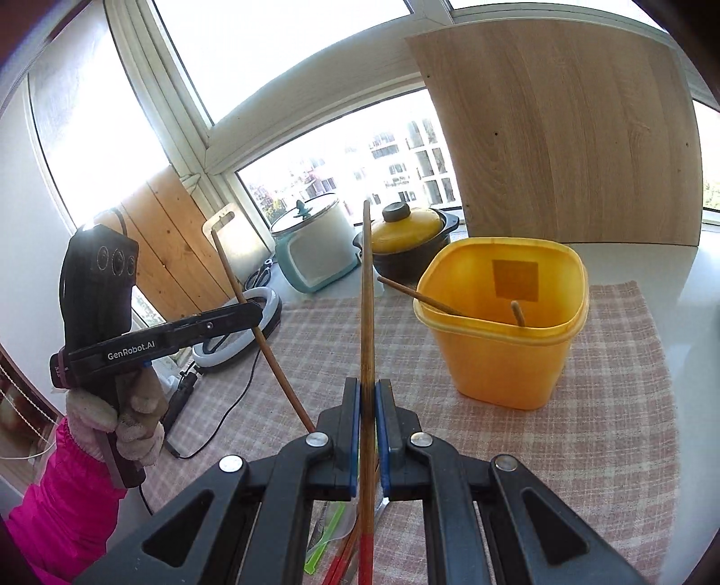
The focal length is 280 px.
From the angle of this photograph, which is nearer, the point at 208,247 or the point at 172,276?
the point at 172,276

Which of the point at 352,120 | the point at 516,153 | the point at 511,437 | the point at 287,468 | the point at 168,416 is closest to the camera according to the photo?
the point at 287,468

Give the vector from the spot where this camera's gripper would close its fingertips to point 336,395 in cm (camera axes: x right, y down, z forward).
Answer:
(-3.6, 7.6, 23.6)

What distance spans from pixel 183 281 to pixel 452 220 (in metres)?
0.643

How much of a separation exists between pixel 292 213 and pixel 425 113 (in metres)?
0.373

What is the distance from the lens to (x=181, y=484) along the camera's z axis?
1.075 ft

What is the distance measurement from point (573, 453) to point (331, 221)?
539 mm

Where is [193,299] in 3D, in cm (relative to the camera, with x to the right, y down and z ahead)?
(-44.3, -3.4, 62.9)

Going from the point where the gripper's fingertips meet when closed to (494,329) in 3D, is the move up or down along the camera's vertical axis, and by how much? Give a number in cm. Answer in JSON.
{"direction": "up", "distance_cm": 2.5}

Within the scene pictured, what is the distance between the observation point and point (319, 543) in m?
0.215

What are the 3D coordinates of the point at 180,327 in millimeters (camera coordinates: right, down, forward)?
(-109, 9, 140)

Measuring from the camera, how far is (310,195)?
70.3cm

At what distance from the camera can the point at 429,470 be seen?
66 mm

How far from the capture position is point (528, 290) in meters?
0.252

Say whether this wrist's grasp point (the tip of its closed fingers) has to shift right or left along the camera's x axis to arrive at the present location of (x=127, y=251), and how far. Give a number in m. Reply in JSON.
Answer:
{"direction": "left", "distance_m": 0.199}

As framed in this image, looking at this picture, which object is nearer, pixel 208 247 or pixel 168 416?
pixel 168 416

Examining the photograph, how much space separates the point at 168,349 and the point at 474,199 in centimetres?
48.4

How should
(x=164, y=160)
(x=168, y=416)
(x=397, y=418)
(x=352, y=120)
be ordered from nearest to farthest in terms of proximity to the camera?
(x=397, y=418), (x=168, y=416), (x=352, y=120), (x=164, y=160)

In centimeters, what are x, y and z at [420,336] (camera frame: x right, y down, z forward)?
(8.3, 3.4, 38.4)

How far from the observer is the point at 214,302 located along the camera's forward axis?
0.684m

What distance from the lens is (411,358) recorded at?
363 millimetres

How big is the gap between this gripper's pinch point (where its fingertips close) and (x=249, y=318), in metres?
0.100

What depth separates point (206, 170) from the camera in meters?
0.641

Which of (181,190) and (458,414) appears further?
(181,190)

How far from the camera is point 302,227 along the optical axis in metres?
0.504

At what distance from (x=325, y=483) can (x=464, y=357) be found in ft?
0.605

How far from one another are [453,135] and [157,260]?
2.294 ft
